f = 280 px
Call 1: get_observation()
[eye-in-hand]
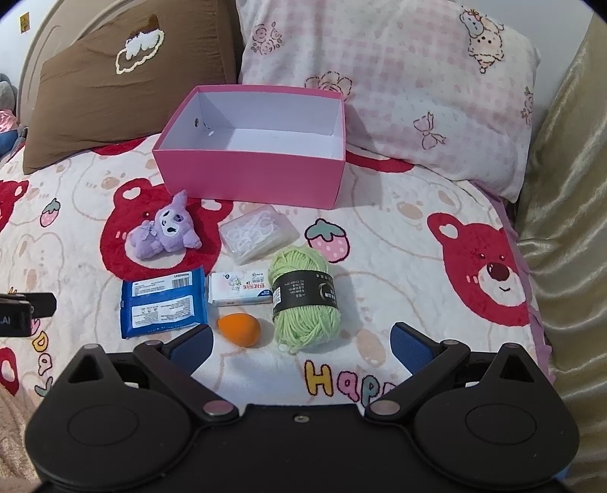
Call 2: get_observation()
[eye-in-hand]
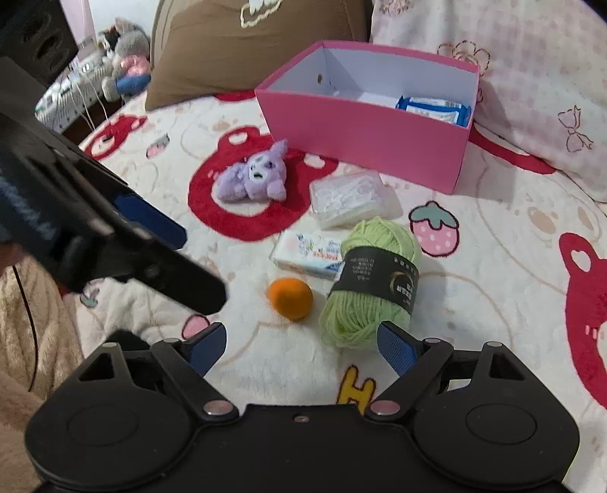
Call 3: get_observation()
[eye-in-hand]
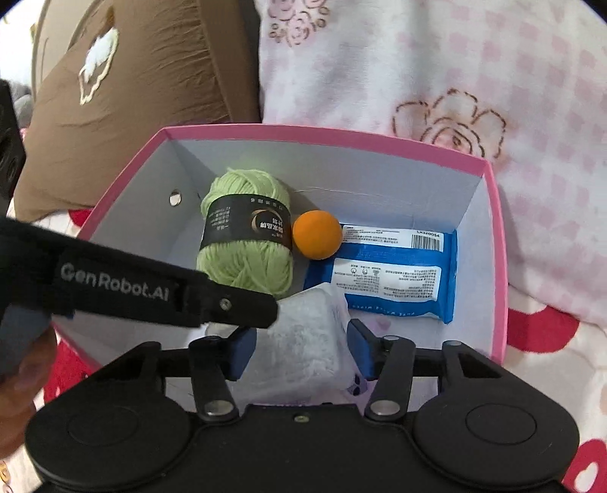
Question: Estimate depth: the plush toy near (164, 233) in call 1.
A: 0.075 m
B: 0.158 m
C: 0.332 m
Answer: C

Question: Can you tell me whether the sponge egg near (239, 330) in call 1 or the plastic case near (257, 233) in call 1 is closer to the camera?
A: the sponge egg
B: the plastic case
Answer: A

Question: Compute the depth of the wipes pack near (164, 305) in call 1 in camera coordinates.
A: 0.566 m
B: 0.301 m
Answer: B

